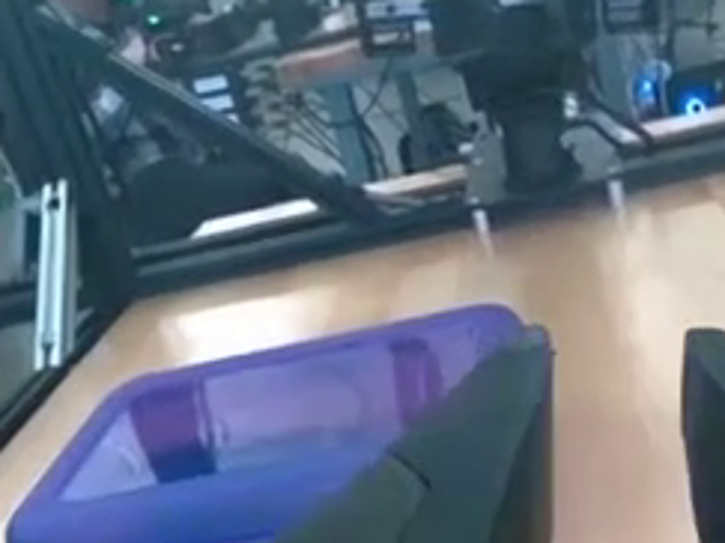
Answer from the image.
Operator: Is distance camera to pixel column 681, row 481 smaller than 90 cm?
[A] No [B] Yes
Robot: [B]
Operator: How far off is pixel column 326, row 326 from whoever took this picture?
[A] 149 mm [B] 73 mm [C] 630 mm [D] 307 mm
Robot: [C]
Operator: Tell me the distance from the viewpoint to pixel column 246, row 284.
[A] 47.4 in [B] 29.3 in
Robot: [B]
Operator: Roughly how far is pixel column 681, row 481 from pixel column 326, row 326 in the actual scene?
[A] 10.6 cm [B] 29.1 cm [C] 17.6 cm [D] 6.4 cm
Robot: [B]
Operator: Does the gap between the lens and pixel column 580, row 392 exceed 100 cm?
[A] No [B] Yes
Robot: [A]
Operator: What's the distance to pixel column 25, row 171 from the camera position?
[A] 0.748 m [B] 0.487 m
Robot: [A]
